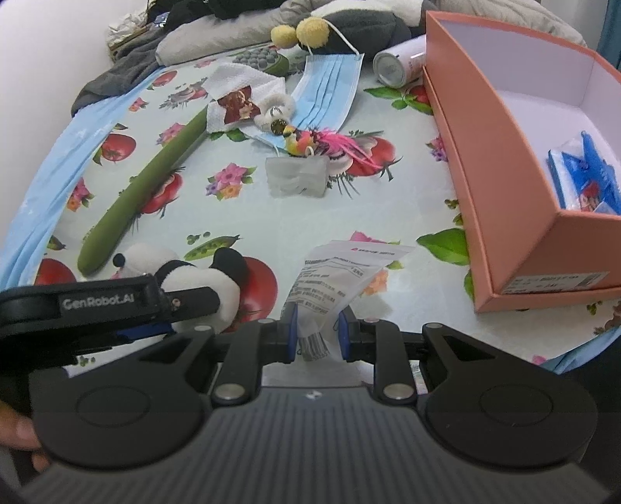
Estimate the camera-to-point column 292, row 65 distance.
453 mm
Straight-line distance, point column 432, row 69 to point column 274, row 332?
364 mm
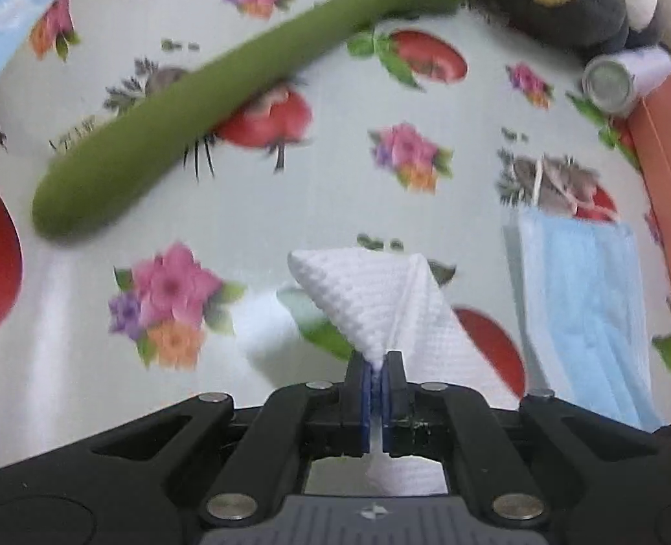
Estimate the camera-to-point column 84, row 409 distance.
174 mm
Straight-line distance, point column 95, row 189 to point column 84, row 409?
95 mm
